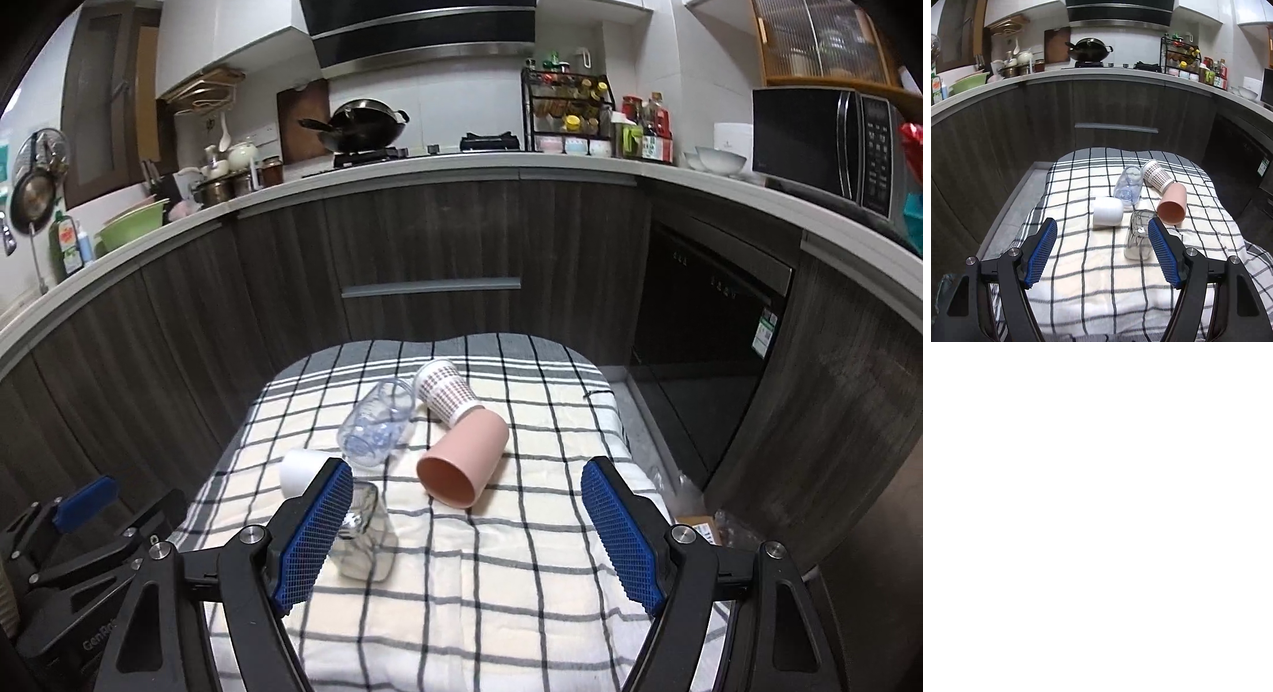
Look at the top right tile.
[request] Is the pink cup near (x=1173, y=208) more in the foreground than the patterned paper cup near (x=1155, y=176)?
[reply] Yes.
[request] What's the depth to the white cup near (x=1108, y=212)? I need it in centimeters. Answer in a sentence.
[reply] From the lens, the white cup near (x=1108, y=212) is about 33.3cm away.
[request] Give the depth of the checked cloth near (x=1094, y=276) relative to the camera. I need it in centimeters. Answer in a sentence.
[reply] Along the camera's viewing axis, the checked cloth near (x=1094, y=276) is 26.2cm out.
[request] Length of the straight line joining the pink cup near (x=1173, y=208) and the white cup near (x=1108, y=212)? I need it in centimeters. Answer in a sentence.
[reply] The pink cup near (x=1173, y=208) and the white cup near (x=1108, y=212) sit about 16.9cm from each other.
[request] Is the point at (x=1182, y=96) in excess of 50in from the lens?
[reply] No.
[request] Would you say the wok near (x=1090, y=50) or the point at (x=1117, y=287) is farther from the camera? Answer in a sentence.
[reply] Given the wok near (x=1090, y=50) and the point at (x=1117, y=287), the farther one from the lens is the wok near (x=1090, y=50).
